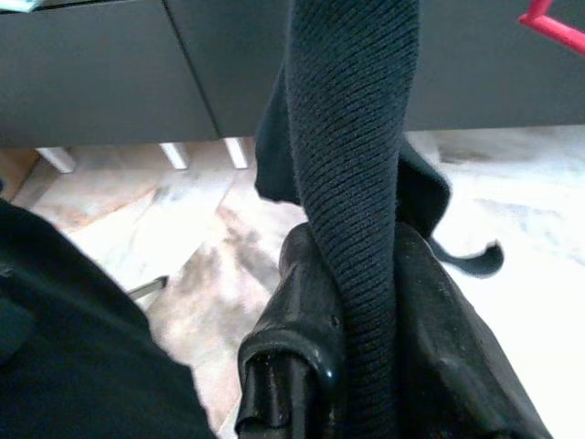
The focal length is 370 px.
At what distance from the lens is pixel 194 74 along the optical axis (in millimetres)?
715

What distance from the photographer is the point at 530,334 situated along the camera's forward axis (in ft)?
2.348

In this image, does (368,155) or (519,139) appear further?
(519,139)

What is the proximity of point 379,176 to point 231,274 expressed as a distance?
0.877m

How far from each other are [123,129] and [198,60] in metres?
0.304

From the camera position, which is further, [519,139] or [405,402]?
[519,139]

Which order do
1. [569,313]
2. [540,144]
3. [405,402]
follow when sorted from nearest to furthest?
[405,402] → [569,313] → [540,144]

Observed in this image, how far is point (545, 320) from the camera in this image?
727 millimetres

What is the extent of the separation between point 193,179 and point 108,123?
304 mm

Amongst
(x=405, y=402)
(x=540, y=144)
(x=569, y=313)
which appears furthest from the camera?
(x=540, y=144)

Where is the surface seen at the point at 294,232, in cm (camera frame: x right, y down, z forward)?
(0.0, 0.4, 7.5)

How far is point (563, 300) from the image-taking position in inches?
29.22

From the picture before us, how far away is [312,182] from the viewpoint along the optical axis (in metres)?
0.066

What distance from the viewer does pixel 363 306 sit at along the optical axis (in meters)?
0.061

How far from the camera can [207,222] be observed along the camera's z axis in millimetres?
1013

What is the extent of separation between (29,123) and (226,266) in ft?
1.934

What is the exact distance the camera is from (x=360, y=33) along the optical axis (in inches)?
2.39

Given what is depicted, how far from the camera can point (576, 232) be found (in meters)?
0.816

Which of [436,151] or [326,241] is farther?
[436,151]

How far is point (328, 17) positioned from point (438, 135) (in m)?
1.069

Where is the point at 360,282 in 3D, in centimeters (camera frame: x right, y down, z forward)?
(1.1, 1.1, 6.2)

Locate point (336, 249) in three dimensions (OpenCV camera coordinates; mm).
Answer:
(8, 6, 64)

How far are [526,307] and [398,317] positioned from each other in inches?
33.16
